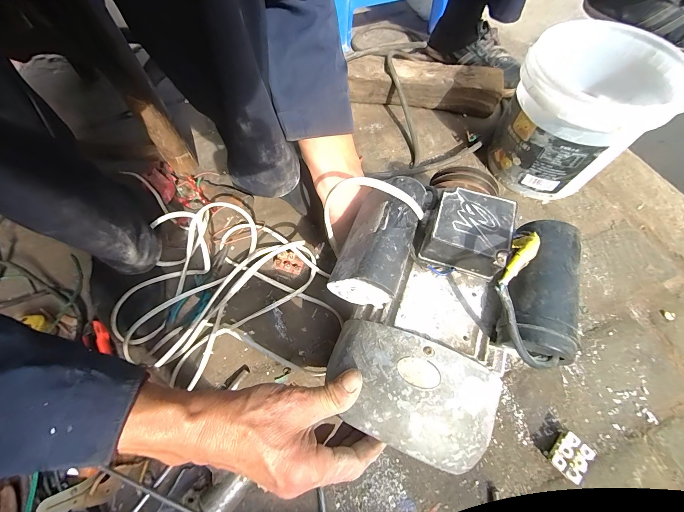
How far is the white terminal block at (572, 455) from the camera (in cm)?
35.4
